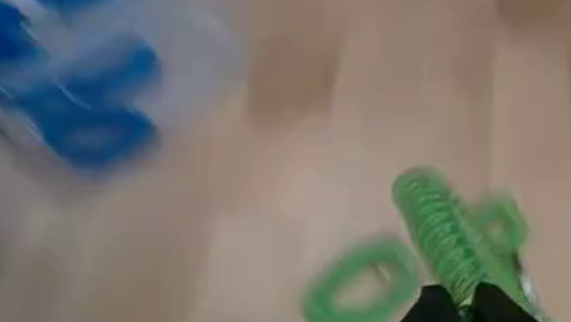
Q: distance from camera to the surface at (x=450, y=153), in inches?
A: I'd say 12.9in.
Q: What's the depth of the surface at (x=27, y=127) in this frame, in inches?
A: That's 13.8in.
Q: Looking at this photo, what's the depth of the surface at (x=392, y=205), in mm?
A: That's 312mm.
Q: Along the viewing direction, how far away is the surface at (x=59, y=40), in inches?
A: Somewhere near 15.0in.
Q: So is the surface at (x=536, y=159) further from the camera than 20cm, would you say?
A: Yes
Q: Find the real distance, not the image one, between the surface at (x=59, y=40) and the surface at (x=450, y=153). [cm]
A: Estimated: 24.2cm.
